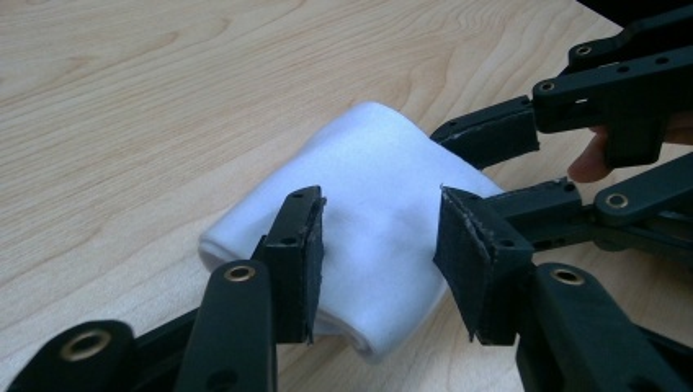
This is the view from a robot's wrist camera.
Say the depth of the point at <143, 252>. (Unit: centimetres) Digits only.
13
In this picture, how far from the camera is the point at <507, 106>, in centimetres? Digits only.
14
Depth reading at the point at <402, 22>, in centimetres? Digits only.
27
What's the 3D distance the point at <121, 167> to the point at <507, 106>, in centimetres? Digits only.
16
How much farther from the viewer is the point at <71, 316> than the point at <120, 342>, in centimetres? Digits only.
6
